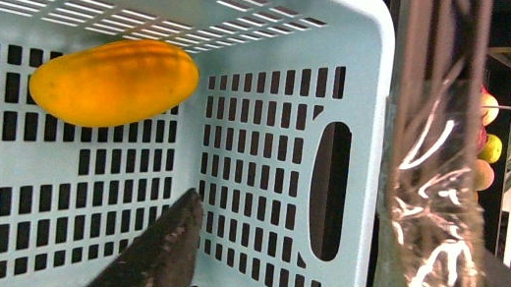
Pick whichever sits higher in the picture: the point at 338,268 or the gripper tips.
In the picture, the gripper tips appear higher than the point at 338,268.
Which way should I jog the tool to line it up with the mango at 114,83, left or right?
From what I can see, left.
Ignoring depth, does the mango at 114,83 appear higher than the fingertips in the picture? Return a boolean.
True.
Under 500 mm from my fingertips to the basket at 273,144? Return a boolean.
True
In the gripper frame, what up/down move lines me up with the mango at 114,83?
You'd move 1.6 in down.
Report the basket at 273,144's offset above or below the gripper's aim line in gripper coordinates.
It's 4.4 in down.
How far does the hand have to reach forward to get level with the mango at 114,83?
About 6.8 in along the axis.
